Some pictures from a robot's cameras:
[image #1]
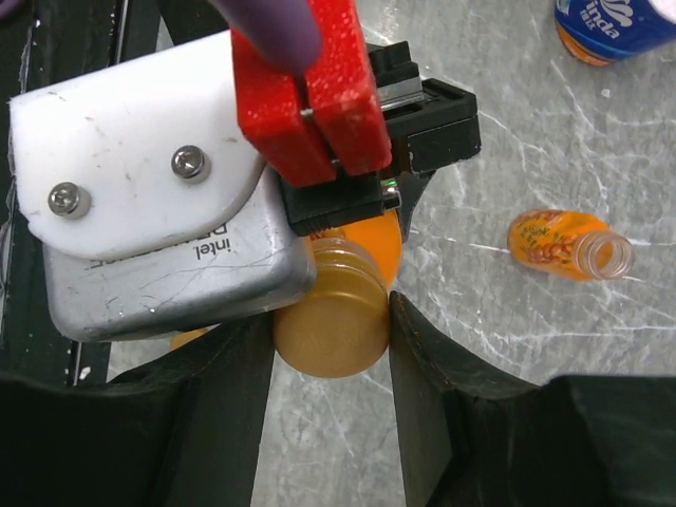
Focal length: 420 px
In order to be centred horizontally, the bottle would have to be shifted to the left.
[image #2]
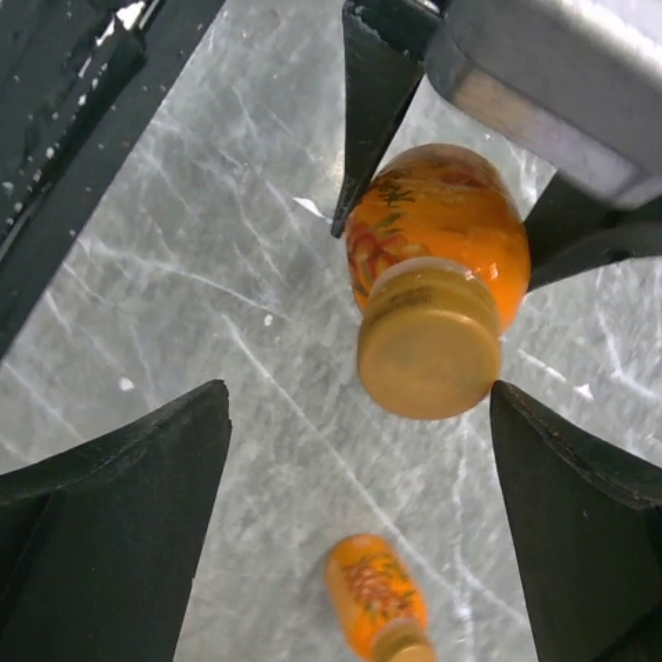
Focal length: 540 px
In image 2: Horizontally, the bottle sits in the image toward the right.
